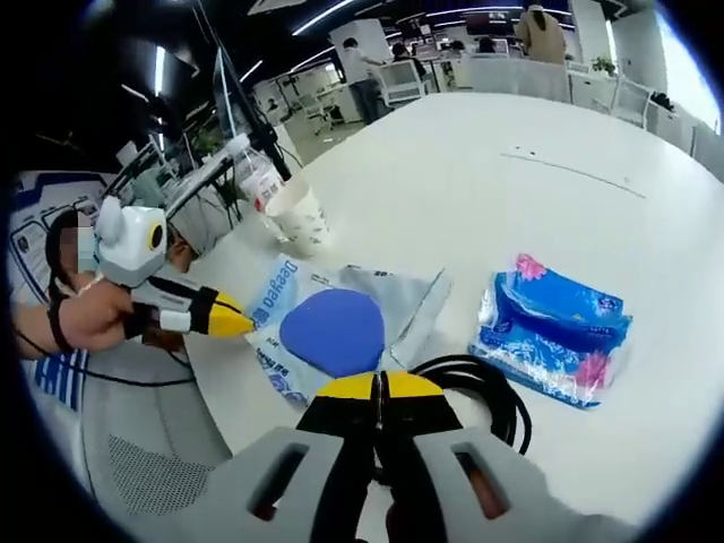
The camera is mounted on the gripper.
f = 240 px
<question>If I'm looking through this camera, how far away is point <455, 327> in mm? Reply in plain English.</question>
<answer>Around 191 mm.</answer>
<question>If I'm looking through this camera, how far away is point <534, 227> in mm? Reply in plain English.</question>
<answer>Around 230 mm.</answer>
<question>If I'm looking through this camera, how far away is point <450, 205> in mm? Reply in plain English.</question>
<answer>Around 297 mm.</answer>
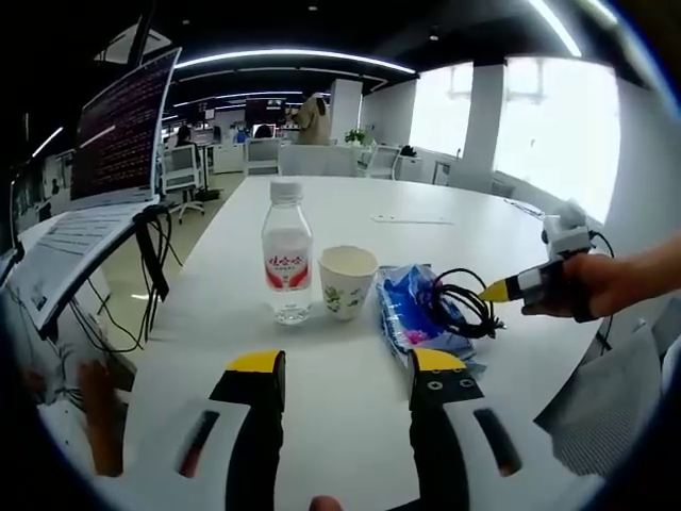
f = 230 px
<question>If I'm looking through this camera, how far away is point <498, 137> in mm? Reply in plain English.</question>
<answer>Around 2179 mm.</answer>
<question>If I'm looking through this camera, how far away is point <284, 296> in mm? Reply in plain English.</question>
<answer>Around 245 mm.</answer>
<question>If I'm looking through this camera, how far away is point <454, 281> in mm? Reply in plain English.</question>
<answer>Around 392 mm.</answer>
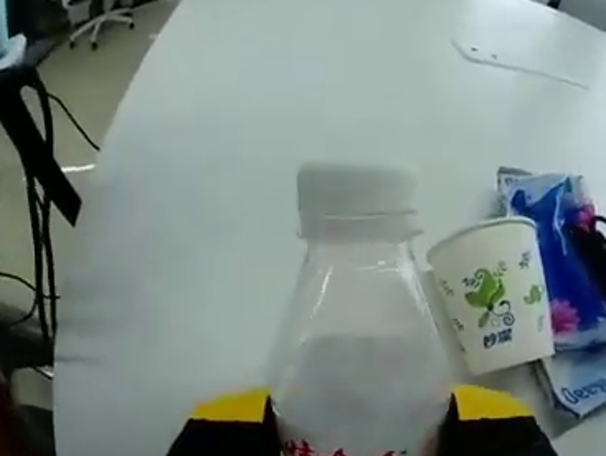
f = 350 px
<question>If I'm looking through this camera, how far away is point <560, 410> in mm? Reply in plain English.</question>
<answer>Around 149 mm.</answer>
<question>If I'm looking through this camera, how far away is point <511, 37> in mm? Reply in plain English.</question>
<answer>Around 518 mm.</answer>
<question>If I'm looking through this camera, how far away is point <261, 324> in mm? Reply in plain English.</question>
<answer>Around 207 mm.</answer>
